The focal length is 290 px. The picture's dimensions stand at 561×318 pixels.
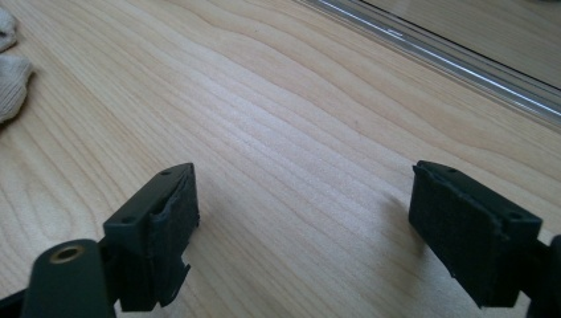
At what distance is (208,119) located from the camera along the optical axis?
0.12 m

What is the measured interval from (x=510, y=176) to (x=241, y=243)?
4.14 inches

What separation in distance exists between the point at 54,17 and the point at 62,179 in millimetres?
108

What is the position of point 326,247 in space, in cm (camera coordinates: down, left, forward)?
(3.0, -1.6, 9.7)

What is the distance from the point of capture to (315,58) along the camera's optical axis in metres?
0.14

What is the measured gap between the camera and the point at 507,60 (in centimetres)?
14.1

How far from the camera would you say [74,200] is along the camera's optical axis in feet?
0.35

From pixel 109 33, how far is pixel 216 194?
0.373 feet

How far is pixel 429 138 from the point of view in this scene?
0.390 ft

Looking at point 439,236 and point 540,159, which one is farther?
point 540,159

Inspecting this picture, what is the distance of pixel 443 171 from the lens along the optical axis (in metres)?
0.08

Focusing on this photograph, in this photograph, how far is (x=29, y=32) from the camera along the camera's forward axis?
15.2cm

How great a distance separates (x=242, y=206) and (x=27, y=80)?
0.12 m

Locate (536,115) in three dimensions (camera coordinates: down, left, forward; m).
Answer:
(-0.019, -0.112, 0.124)

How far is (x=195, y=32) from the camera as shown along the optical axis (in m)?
0.15

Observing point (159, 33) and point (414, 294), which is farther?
point (159, 33)

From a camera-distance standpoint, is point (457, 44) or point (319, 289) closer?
point (319, 289)
